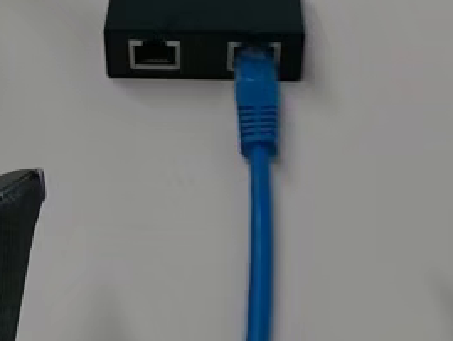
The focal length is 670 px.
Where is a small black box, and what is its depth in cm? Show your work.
Location: (191, 0)
Edges: (110, 8), (302, 11)
Size in pixels = √((302 − 110)² + (11 − 8)²) = 192 px
Actual size ≈ 5.4 cm
Distance from the camera = focal length × actual size ÷ size in pixels = 670 × 5.4 ÷ 192 = 18.8 cm
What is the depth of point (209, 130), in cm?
17.9
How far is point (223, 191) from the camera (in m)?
0.16
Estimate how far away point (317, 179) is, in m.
0.17
